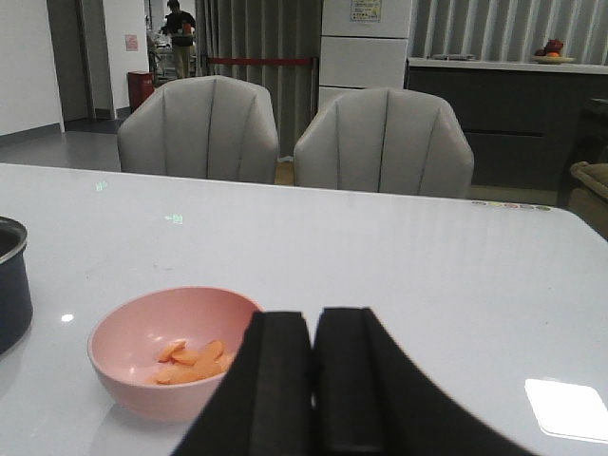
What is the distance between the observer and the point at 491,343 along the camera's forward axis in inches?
18.30

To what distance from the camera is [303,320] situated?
107 mm

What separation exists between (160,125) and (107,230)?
0.784 metres

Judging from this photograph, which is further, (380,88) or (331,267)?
(380,88)

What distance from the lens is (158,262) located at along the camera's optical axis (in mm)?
602

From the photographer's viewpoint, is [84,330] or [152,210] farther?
[152,210]

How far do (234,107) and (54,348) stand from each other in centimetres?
107.7

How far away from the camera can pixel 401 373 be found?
86mm

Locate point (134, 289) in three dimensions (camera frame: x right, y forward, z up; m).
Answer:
(-0.190, 0.537, -0.083)

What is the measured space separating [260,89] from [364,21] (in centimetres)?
186.4

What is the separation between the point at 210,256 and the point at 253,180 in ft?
2.459

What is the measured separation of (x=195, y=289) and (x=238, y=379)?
36.3 cm

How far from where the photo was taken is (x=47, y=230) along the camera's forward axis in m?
0.688

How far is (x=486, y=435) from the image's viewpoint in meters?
0.070

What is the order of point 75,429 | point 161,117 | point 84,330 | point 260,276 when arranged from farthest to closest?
point 161,117, point 260,276, point 84,330, point 75,429

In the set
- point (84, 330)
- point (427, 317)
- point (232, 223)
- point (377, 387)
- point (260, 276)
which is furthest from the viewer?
point (232, 223)

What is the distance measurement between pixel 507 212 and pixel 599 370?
44.5 cm

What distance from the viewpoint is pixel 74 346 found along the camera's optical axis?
435mm

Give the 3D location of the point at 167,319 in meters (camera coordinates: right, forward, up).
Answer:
(-0.120, 0.422, -0.092)

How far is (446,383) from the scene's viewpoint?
1.335ft

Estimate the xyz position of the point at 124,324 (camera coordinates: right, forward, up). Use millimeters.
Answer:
(-148, 395, -90)

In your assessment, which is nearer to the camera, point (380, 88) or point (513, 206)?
point (513, 206)

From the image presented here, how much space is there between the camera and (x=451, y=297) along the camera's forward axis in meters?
0.545
